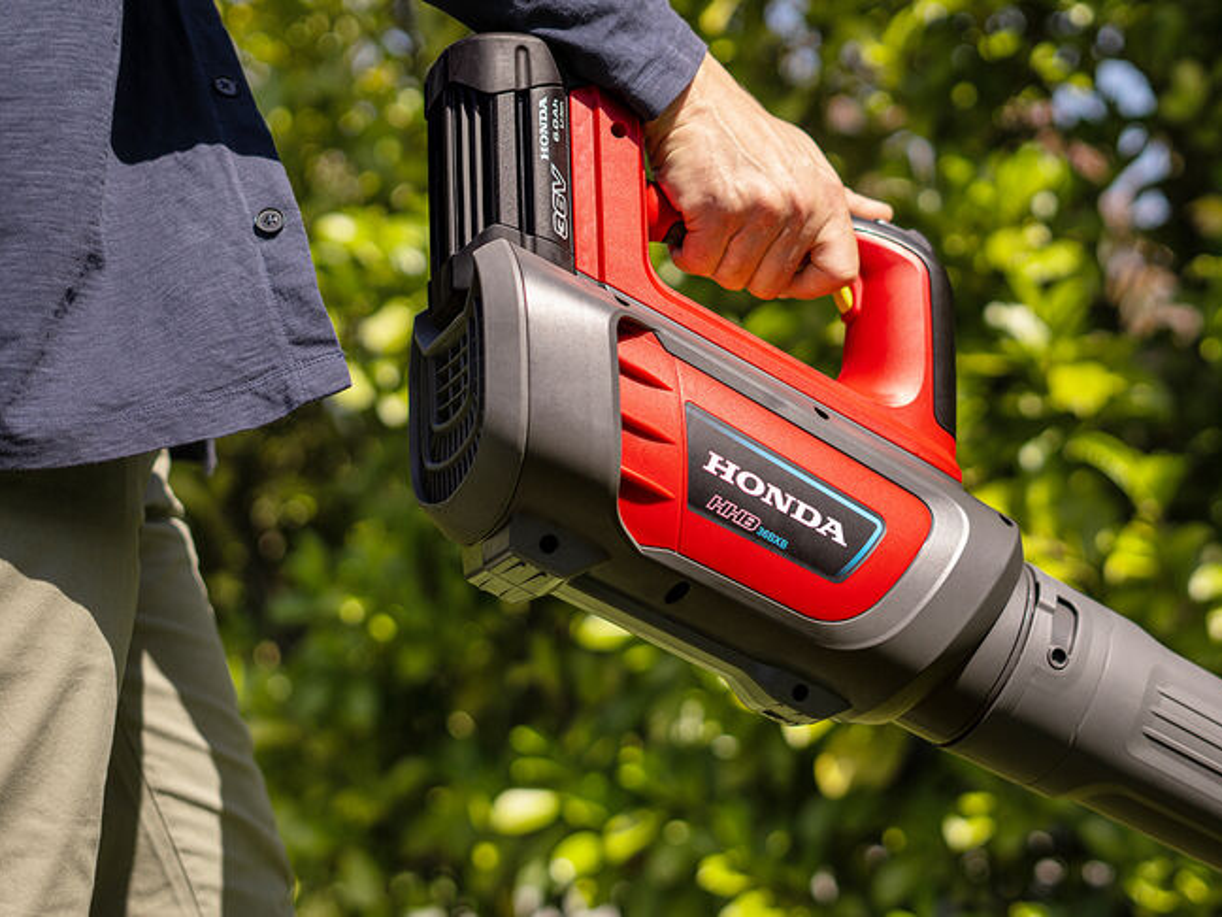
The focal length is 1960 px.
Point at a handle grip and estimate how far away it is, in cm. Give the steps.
Pixel: (879, 316)
Edges: (649, 183), (951, 368)
Size in the image = sqrt((951 - 649)**2 + (368 - 183)**2) = 354 px
True size ~ 16.7 cm
Depth = focal length * true size / size in the image = 1960 * 16.7 / 354 = 92.5 cm
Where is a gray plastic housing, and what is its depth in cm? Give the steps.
Pixel: (668, 591)
Edges: (419, 348), (974, 710)
Size in the image = sqrt((974 - 419)**2 + (710 - 348)**2) = 663 px
True size ~ 27.0 cm
Depth = focal length * true size / size in the image = 1960 * 27.0 / 663 = 79.8 cm
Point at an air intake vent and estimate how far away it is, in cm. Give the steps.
Pixel: (447, 402)
Edges: (438, 502), (464, 306)
Size in the image = sqrt((464 - 438)**2 + (502 - 306)**2) = 198 px
True size ~ 8.1 cm
Depth = focal length * true size / size in the image = 1960 * 8.1 / 198 = 80.2 cm
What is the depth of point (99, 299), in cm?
77.4
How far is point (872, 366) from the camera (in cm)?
93.5
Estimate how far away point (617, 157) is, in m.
0.832
